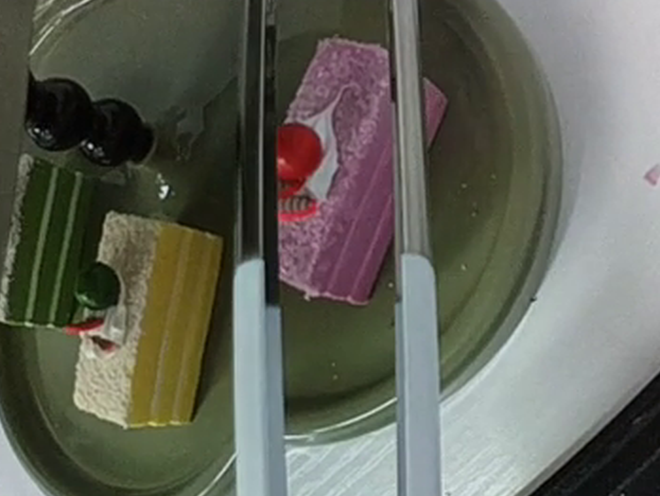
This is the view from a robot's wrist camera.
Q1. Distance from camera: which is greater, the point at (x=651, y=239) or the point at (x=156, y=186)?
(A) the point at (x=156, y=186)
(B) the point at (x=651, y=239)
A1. A

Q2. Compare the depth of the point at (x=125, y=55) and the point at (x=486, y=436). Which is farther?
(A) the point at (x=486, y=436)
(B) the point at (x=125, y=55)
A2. B

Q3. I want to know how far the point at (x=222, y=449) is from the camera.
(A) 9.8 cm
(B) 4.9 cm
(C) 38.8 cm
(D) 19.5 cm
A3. D

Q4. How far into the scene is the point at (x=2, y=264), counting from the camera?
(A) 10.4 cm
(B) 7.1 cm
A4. B

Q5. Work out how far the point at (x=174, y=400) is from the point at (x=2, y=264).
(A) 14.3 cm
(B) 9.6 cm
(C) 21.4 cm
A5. A

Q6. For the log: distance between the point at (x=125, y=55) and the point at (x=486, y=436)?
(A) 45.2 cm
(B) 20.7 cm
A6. B

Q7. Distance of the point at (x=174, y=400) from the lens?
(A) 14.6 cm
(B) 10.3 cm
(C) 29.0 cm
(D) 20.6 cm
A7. D

